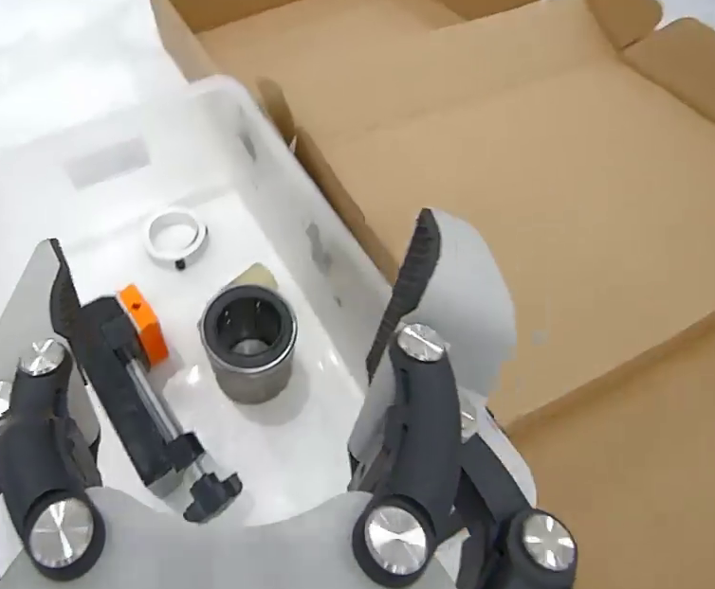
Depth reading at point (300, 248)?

about 28.6 cm

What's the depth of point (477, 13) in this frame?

about 48.1 cm

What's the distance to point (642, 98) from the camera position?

about 38.1 cm

